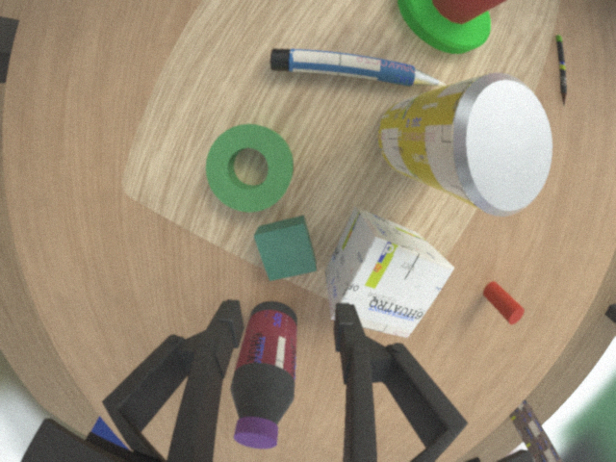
Q1. Which lies at a shorter distance from the camera: the cylinder at x=503, y=302 or the box at x=384, y=273?
A1. The box

Q2. Is the bottle at x=265, y=374 or is the can at x=473, y=141 the farther one from the camera?
A2. The bottle

Q3. Of the marker at x=349, y=66 and the point at x=187, y=231, is the latter farther from the camera? (yes/no)
A3. Yes

Q4. Let me know the depth of the block at x=286, y=248.
A4. 0.204 m

Q5. I need to know: is the pencil at x=561, y=89 over 0.07 m from the camera? (yes/no)
A5. Yes

